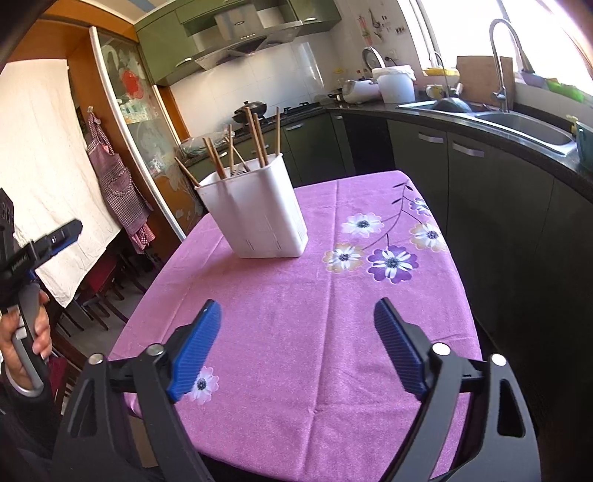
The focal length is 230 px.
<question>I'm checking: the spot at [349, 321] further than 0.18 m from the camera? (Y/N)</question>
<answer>Y</answer>
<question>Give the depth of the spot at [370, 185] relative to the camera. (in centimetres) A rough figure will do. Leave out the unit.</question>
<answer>49</answer>
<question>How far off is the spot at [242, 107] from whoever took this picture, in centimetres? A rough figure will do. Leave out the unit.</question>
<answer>166</answer>
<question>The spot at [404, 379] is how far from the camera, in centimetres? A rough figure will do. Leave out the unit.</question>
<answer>7</answer>
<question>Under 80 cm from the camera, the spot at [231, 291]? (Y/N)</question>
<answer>Y</answer>
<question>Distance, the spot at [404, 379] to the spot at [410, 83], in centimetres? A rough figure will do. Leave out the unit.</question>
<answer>139</answer>
